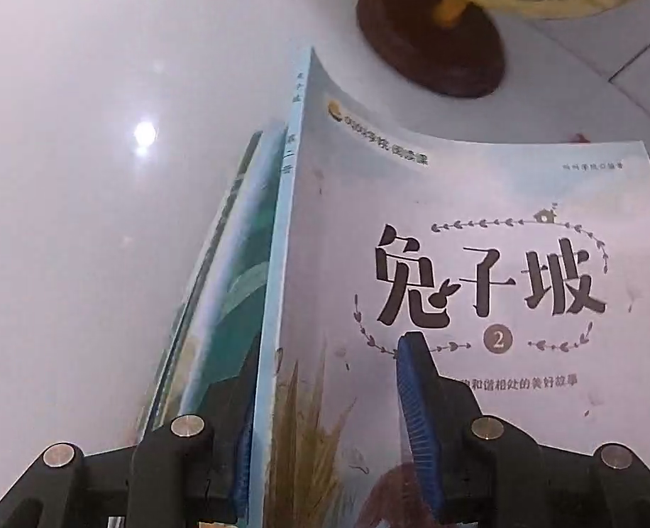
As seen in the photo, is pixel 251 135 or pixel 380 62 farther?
pixel 380 62

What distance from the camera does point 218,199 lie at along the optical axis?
22.3 centimetres

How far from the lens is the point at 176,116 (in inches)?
9.00

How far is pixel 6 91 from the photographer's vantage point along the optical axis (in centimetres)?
20.1

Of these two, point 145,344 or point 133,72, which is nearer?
point 145,344

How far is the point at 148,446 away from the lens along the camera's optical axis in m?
0.073

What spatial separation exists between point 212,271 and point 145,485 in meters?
0.153

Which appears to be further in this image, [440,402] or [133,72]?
[133,72]

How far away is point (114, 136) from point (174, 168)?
41mm

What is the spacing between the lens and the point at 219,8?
0.259m

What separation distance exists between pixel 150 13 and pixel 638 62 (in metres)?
0.445

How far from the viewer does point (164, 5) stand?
0.812ft

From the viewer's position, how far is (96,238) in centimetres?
19.9

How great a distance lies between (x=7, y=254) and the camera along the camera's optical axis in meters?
0.182

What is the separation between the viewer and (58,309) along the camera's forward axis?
0.605ft

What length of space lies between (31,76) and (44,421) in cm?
20.1

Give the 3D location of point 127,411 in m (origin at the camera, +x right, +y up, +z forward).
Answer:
(-0.092, -0.070, 0.182)

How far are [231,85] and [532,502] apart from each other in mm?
254

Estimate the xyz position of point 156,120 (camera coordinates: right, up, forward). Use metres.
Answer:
(-0.096, 0.080, 0.225)

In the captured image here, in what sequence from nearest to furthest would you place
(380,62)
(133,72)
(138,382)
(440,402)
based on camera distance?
(440,402), (138,382), (133,72), (380,62)

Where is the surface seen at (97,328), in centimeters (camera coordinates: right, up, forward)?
(-10.9, -3.2, 18.8)

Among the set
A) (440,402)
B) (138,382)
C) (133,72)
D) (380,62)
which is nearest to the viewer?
(440,402)
